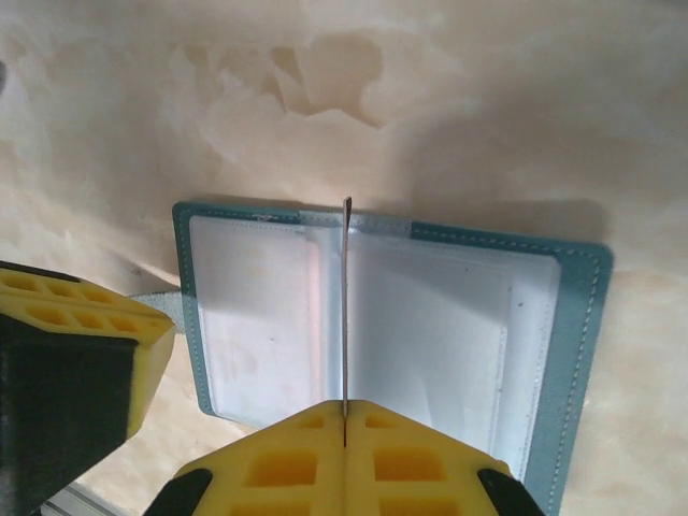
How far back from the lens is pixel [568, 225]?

12.7 cm

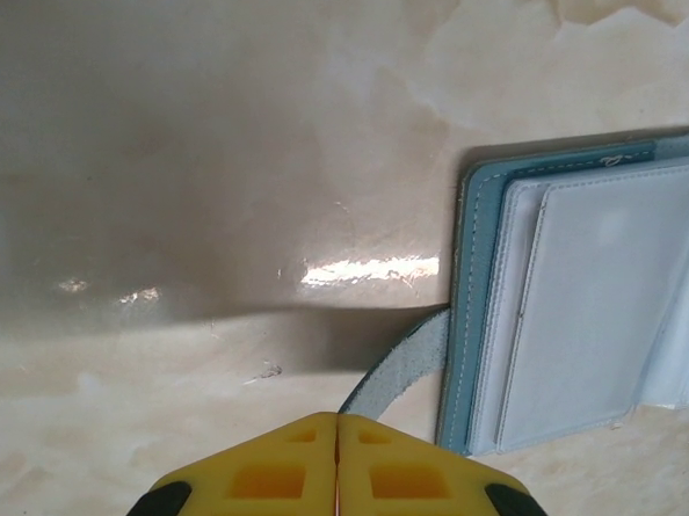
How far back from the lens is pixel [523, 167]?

11.4 cm

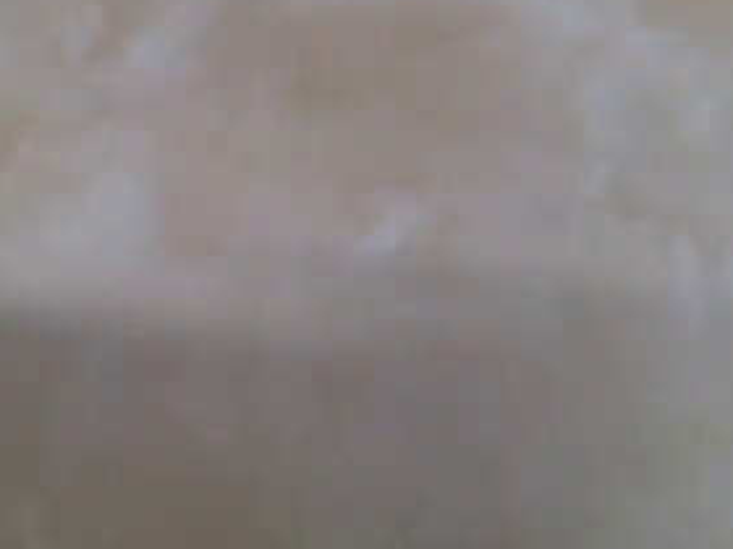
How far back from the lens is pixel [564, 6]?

20.3 cm

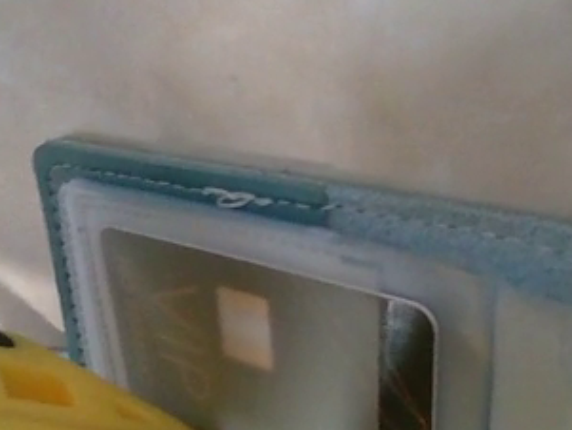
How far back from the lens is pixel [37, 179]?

12.7 cm

